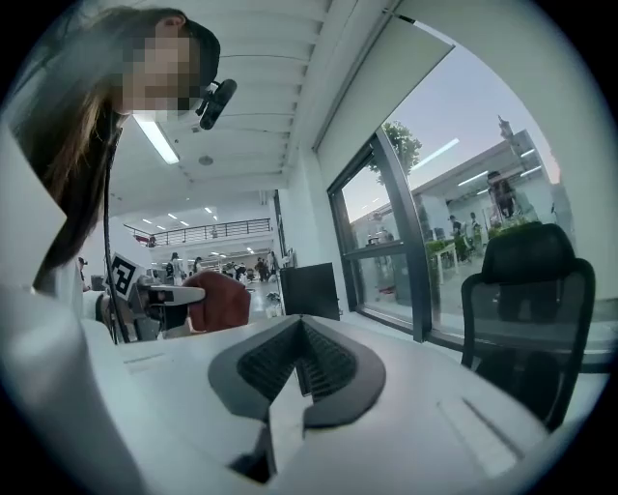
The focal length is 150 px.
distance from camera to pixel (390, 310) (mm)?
About 1205 mm.
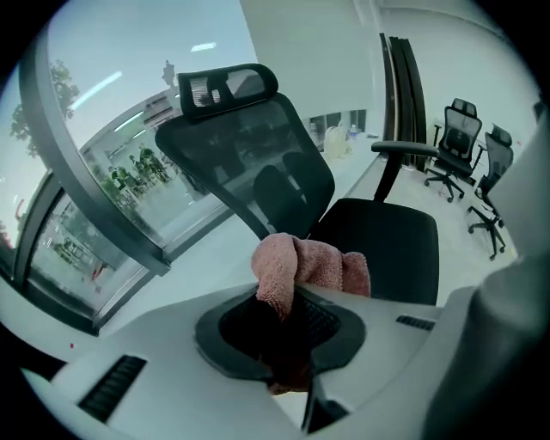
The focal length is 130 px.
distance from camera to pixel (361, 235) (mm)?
About 429 mm.
